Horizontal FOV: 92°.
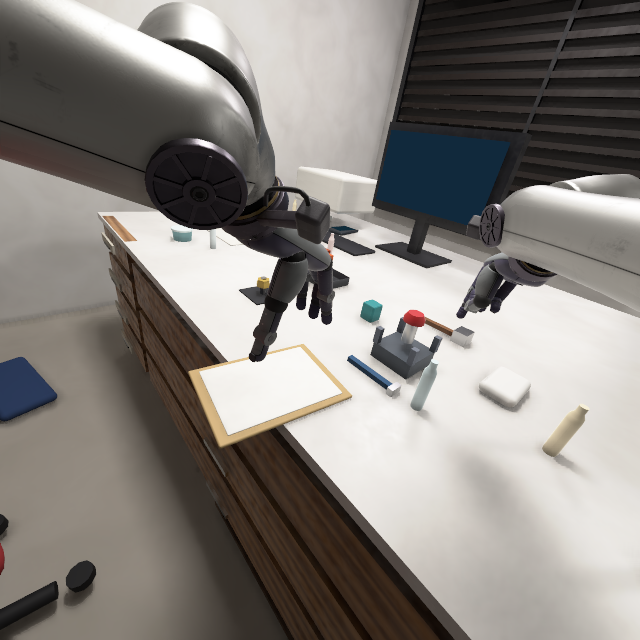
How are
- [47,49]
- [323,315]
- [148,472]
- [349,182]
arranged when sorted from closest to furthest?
[47,49] → [323,315] → [148,472] → [349,182]

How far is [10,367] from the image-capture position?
164.0 centimetres

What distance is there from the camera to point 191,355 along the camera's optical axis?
0.965m

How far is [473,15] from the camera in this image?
2490mm

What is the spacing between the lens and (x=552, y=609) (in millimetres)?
403

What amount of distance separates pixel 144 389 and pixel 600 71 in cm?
349.9

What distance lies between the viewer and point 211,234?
136.0 centimetres

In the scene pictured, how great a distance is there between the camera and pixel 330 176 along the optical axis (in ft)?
6.410

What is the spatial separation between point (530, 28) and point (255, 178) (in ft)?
10.945

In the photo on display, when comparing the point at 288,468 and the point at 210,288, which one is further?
the point at 210,288

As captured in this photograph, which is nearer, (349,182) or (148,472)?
(148,472)

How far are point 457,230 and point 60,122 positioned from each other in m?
1.707

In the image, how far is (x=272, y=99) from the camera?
248.4 cm

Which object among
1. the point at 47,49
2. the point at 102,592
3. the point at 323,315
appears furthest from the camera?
the point at 102,592

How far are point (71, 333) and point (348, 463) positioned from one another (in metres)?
2.265

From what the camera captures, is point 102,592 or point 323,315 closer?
point 323,315

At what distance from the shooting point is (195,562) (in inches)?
42.22

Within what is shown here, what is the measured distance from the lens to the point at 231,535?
116.0 cm

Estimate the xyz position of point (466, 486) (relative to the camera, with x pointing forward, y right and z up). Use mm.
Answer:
(541, 259, -294)

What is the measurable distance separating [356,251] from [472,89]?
2132 millimetres

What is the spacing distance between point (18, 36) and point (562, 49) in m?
3.266

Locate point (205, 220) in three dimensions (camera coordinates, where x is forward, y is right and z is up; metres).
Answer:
(0.156, -0.058, 0.051)

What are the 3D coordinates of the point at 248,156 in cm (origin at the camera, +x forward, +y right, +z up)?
(15.6, -3.6, 8.3)
